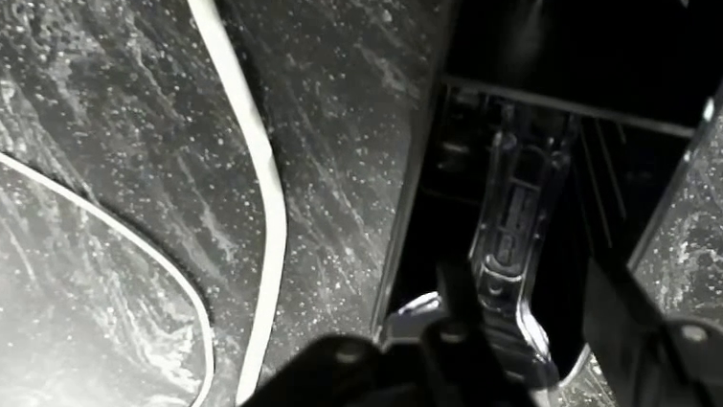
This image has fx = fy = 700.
**Question:** Depth reading at the scoop at <514, 234>?
[a] 4.5 inches
[b] 2.5 inches
[c] 1.4 inches
[d] 8.2 inches
**Answer:** d

**Question:** How much more distant from the viewpoint is the spot at pixel <251, 378> than the spot at pixel <598, 327>?
[a] 9.7 inches
[b] 5.3 inches
**Answer:** a

**Question:** Camera distance of the spot at pixel <670, 255>?
[a] 12.4 inches
[b] 19.9 inches
**Answer:** a

